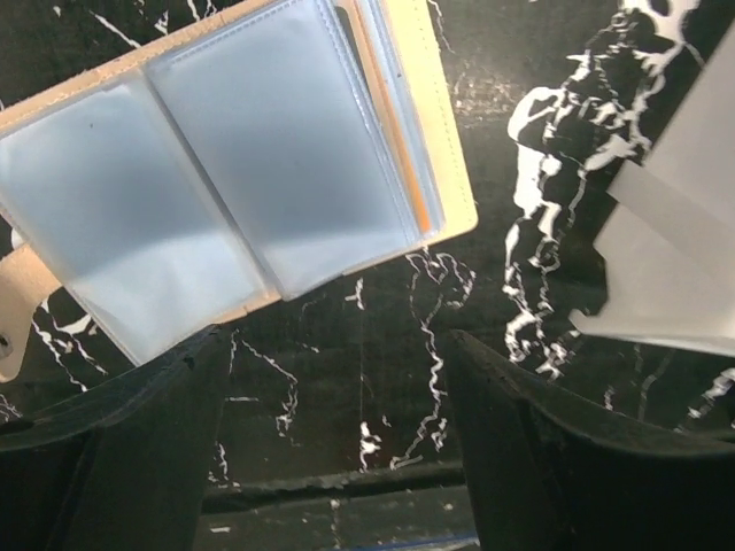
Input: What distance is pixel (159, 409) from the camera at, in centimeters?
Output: 9.1 centimeters.
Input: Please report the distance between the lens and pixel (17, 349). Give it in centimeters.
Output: 16.0 centimeters.
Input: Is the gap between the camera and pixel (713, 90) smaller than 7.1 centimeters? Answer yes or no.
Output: No.
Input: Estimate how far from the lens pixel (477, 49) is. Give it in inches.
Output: 6.5 inches.
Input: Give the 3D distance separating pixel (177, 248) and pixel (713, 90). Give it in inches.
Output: 7.6 inches.
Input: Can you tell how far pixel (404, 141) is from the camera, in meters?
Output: 0.170 meters.
